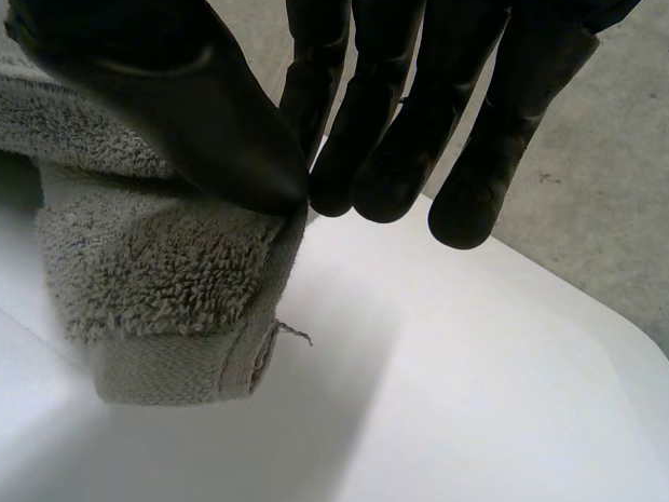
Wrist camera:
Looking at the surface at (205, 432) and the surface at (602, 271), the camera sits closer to the surface at (205, 432).
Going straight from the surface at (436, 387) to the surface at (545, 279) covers 388mm.
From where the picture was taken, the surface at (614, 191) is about 559mm away.
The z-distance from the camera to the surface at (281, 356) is 202mm.
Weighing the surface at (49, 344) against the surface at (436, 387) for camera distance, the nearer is the surface at (49, 344).
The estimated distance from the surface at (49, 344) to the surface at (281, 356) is 95mm.
